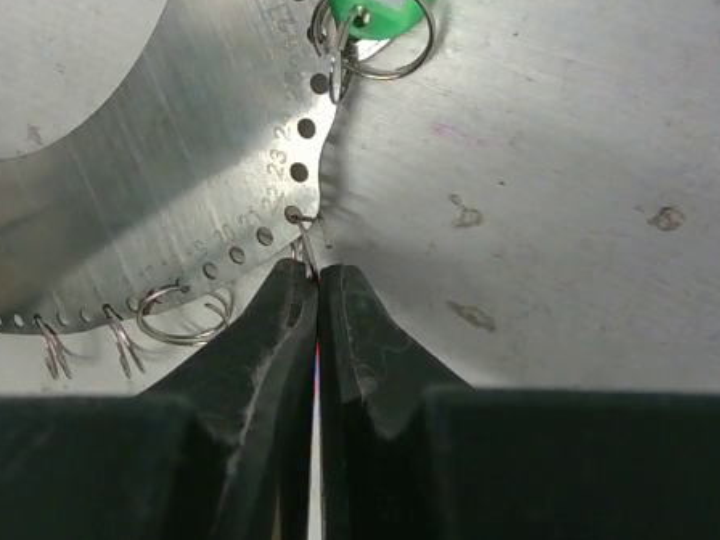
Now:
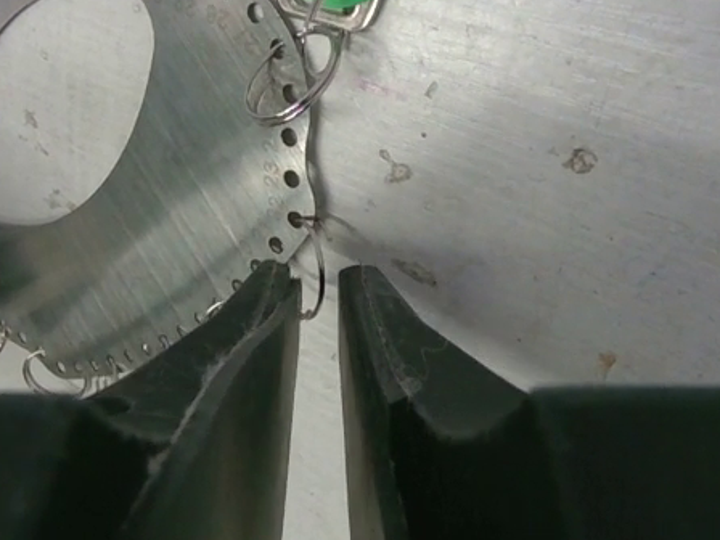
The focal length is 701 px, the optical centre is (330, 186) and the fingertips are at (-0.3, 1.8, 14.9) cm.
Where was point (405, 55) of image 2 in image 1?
[493, 103]
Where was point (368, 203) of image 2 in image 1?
[430, 246]
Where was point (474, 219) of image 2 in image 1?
[546, 268]
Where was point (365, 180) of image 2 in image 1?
[430, 224]
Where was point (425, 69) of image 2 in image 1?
[512, 119]
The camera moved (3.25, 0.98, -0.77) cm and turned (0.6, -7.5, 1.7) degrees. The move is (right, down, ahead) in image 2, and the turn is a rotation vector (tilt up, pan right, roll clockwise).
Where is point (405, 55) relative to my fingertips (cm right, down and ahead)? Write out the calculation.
In image 1: (493, 103)
Lens distortion: small
Without the rotation = (493, 103) rotated by (-0.6, 7.5, -1.7) degrees = (590, 101)
Parallax in x = 590 - 405 = 185 px
Pixels from centre = 590 - 330 = 260 px
Depth = (focal length * move right - pixels from centre * move ahead) / parallax = (701 * 3.25 - 260 * (-0.77)) / 185 = (2278.25 - (-200.2)) / 185 = 2478.45 / 185 = 13.4 cm
Right of the camera = (x - centre x) * depth / focal length = (405 - 330) * 13.4 / 701 = 1.4 cm
Down from the camera = (y - centre y) * depth / focal length = (55 - 186) * 13.4 / 701 = -2.5 cm
From the fingertips = (right, down, depth) - fingertips = (1.4, -2.5, 13.4) - (-0.3, 1.8, 14.9) = (1.7, -4.3, -1.5) cm
Between the fingers? no
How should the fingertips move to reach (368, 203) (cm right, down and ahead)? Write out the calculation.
In image 1: (430, 246)
Lens distortion: small
Without the rotation = (430, 246) rotated by (-0.6, 7.5, -1.7) degrees = (528, 251)
Parallax in x = 528 - 368 = 160 px
Pixels from centre = 528 - 330 = 198 px
Depth = (focal length * move right - pixels from centre * move ahead) / parallax = (701 * 3.25 - 198 * (-0.77)) / 160 = (2278.25 - (-152.46)) / 160 = 2430.71 / 160 = 15.2 cm
Right of the camera = (x - centre x) * depth / focal length = (368 - 330) * 15.2 / 701 = 0.8 cm
Down from the camera = (y - centre y) * depth / focal length = (203 - 186) * 15.2 / 701 = 0.4 cm
From the fingertips = (right, down, depth) - fingertips = (0.8, 0.4, 15.2) - (-0.3, 1.8, 14.9) = (1.1, -1.4, 0.3) cm
Between the fingers? maybe
